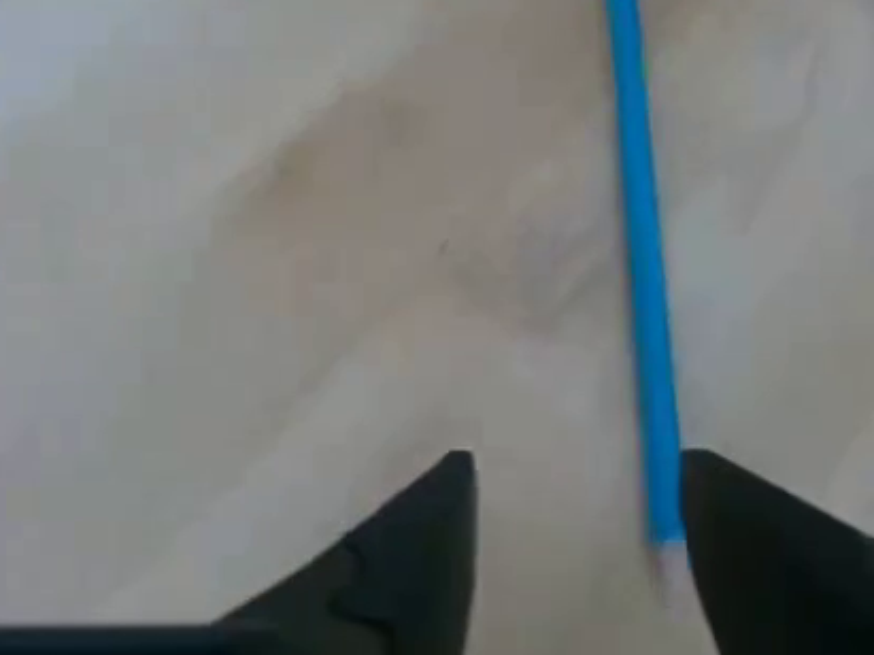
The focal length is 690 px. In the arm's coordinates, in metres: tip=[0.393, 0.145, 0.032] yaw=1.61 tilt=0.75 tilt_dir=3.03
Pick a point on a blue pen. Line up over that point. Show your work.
Blue pen: pixel (660, 451)
Spot straight below the gripper: (550, 522)
Gap right in the image ~ 0.024 m
Gap up in the image ~ 0.014 m
Image right, in the arm's axes = (cos(yaw), sin(yaw)) = (cos(1.61), sin(1.61)) = (-0.039, 0.999)
Image up, in the arm's axes = (-sin(yaw), cos(yaw)) = (-0.999, -0.039)
Move = gap right * image right + gap up * image up = 0.024 * (-0.039, 0.999) + 0.014 * (-0.999, -0.039) = (-0.015, 0.023) m
New position = tip + move = (0.393, 0.145) + (-0.015, 0.023) = (0.378, 0.168) m
Length of the move = sqrt((-0.015)**2 + 0.023**2) = 0.027 m
Lined up to begin with (within 0.02 m)? 0.027 >= 0.02, so no
